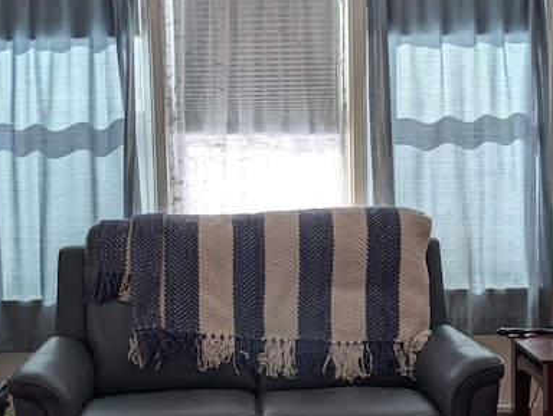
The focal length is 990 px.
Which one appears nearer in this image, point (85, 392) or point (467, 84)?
point (85, 392)

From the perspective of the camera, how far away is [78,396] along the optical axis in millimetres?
3029

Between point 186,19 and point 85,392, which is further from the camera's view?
point 186,19

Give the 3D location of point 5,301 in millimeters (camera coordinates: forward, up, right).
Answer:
(3838, -363, -1050)

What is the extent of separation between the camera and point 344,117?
388cm

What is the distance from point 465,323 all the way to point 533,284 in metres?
0.30

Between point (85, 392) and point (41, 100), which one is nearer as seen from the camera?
point (85, 392)

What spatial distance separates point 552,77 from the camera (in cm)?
387

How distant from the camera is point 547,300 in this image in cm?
387

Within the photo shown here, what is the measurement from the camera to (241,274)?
3409mm

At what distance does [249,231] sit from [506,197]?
42.7 inches

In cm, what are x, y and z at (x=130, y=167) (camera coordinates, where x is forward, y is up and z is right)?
(380, 15, -56)

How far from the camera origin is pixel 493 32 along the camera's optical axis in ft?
12.6

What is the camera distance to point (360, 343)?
333 cm

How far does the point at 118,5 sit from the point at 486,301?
1.82 m

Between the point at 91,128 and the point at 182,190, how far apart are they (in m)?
0.42

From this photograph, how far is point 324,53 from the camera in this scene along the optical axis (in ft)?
12.6

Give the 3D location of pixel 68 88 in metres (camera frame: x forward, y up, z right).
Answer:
(3.80, 0.45, -0.79)

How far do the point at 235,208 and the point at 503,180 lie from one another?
1051 mm

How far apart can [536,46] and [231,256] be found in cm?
146

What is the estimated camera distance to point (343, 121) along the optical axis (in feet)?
12.7
